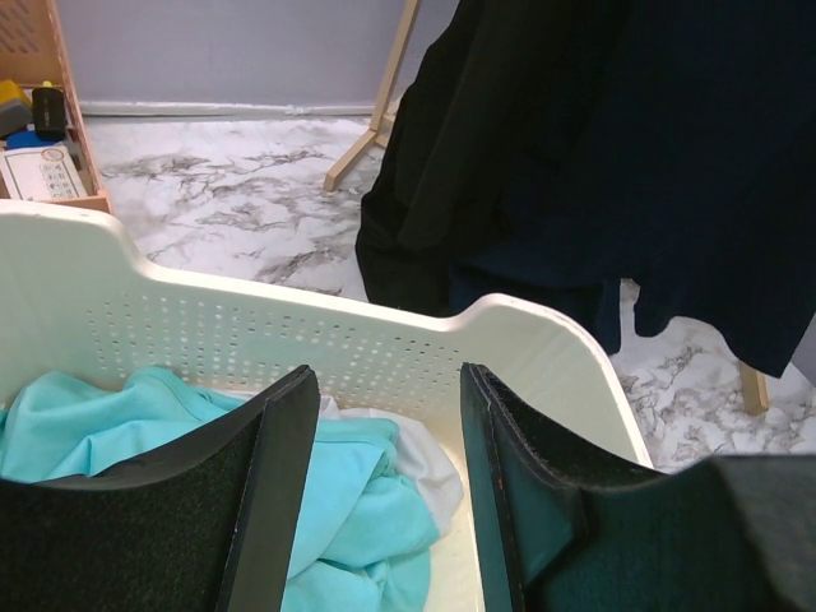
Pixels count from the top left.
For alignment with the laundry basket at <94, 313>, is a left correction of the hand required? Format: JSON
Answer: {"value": true}
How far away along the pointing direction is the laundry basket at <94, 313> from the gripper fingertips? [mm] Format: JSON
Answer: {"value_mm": 104}
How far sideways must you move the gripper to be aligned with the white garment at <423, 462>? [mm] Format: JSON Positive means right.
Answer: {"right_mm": 16}
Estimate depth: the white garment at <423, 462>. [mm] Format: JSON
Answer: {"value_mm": 383}
